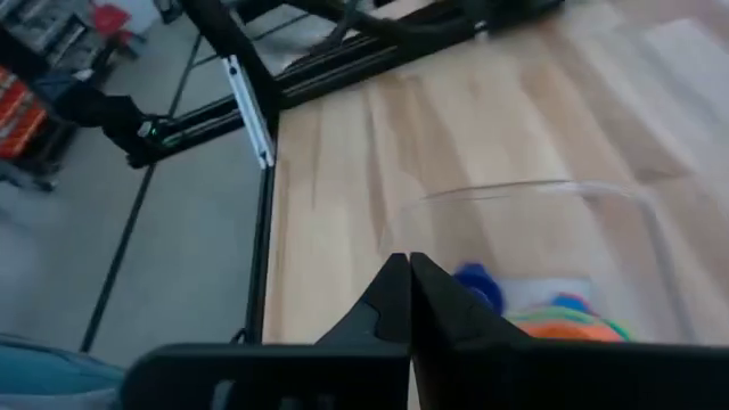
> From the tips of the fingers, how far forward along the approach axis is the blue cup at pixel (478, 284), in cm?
15.6 centimeters.
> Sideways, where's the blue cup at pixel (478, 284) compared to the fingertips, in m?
0.076 meters to the right.
